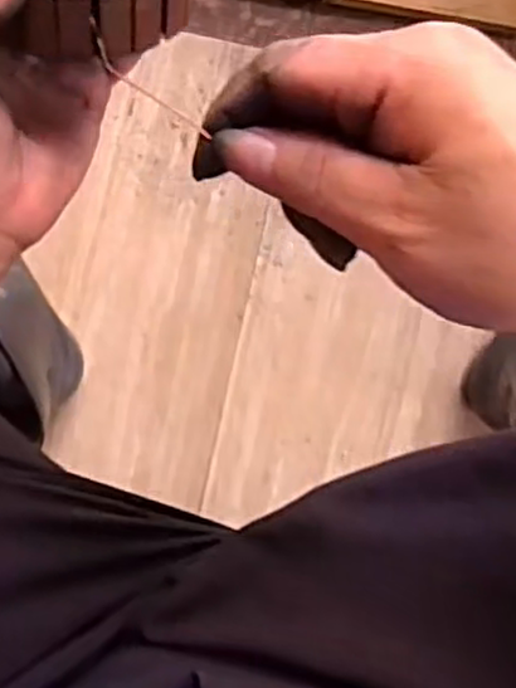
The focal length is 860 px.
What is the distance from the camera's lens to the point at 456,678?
1.436 ft

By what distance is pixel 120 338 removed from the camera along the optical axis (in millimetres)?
767

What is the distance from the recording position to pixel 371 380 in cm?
78.8

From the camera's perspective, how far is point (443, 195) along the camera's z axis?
0.216 m

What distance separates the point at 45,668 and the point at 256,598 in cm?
10.2

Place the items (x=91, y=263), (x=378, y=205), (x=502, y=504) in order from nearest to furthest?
(x=378, y=205) < (x=502, y=504) < (x=91, y=263)

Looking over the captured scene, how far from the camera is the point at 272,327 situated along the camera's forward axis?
30.50 inches

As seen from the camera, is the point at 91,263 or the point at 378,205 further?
the point at 91,263

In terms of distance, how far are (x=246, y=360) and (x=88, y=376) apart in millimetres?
140

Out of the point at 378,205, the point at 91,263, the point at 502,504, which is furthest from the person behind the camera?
the point at 91,263

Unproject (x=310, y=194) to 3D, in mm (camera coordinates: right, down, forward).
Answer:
(14, -41, 236)

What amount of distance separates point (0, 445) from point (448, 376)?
1.449 ft

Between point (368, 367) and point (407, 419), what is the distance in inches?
2.11

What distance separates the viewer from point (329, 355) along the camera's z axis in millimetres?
783

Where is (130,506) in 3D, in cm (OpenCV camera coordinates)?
(-6.6, 8.0, 45.6)

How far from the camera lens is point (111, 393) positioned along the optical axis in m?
0.774

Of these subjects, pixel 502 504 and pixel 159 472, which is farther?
pixel 159 472

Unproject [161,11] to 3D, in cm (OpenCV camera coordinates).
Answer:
(-3.0, -10.7, 26.4)

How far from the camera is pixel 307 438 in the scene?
0.794 metres

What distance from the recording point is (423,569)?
44.4 centimetres

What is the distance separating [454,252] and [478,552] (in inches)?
9.85

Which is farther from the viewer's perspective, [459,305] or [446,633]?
[446,633]

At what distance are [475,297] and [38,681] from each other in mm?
295
